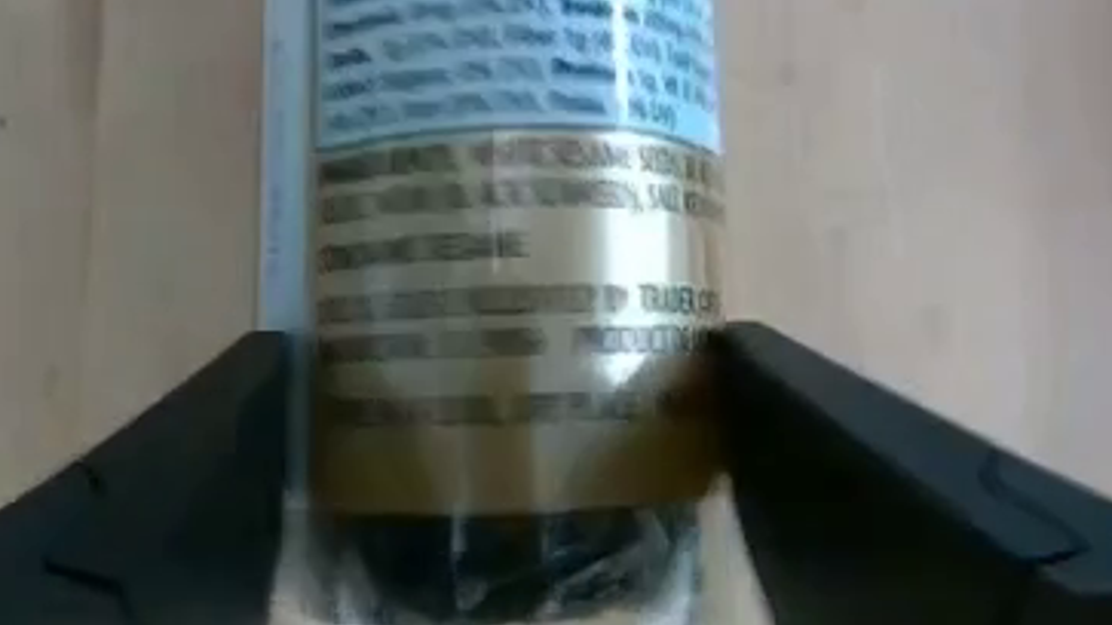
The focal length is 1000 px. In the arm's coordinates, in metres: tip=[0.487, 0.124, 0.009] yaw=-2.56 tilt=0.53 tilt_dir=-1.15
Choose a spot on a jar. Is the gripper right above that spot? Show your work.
Jar: pixel (488, 130)
Spot straight below the gripper: (524, 386)
Offset right in the image ≈ -0.006 m
Offset up in the image ≈ 0.023 m
Image right, in the arm's axes = (cos(yaw), sin(yaw)) = (cos(-2.56), sin(-2.56)) = (-0.836, -0.549)
Image up, in the arm's axes = (-sin(yaw), cos(yaw)) = (0.549, -0.836)
Move = offset right × image right + offset up × image up = -0.006 × (-0.836, -0.549) + 0.023 × (0.549, -0.836) = (0.018, -0.016) m
Target = tip + move = (0.487, 0.124) + (0.018, -0.016) = (0.505, 0.108) m
Distance to move = √(0.018² + (-0.016)²) = 0.024 m
Lined up (within 0.02 m)? 0.024 ≥ 0.02, so no
